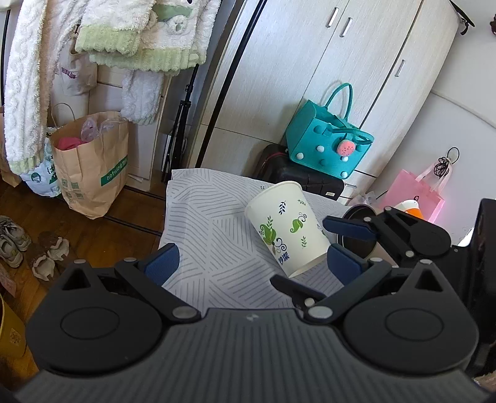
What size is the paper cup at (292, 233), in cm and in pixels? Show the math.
Actual size ~ 8.3 cm
Opposite edges: (266, 189), (313, 266)
Size in pixels = sqrt((313 - 266)**2 + (266 - 189)**2) = 90 px
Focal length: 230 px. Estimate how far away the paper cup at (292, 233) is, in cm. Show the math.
Depth = focal length * actual size / size in pixels = 230 * 8.3 / 90 = 21.2 cm
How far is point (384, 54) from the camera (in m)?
0.742
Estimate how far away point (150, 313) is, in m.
0.055
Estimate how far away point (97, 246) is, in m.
0.786
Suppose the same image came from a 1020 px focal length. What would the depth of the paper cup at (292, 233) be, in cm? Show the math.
Depth = focal length * actual size / size in pixels = 1020 * 8.3 / 90 = 94.1 cm
